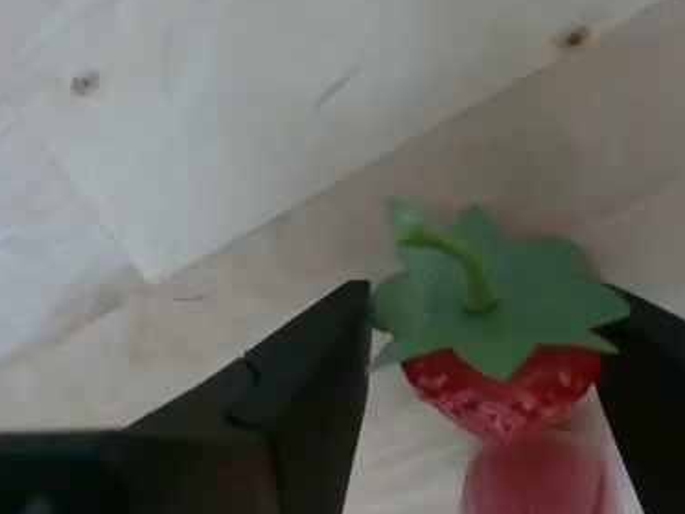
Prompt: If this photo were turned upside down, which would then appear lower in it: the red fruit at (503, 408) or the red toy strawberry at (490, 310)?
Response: the red toy strawberry

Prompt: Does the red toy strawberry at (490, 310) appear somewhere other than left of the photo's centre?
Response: yes

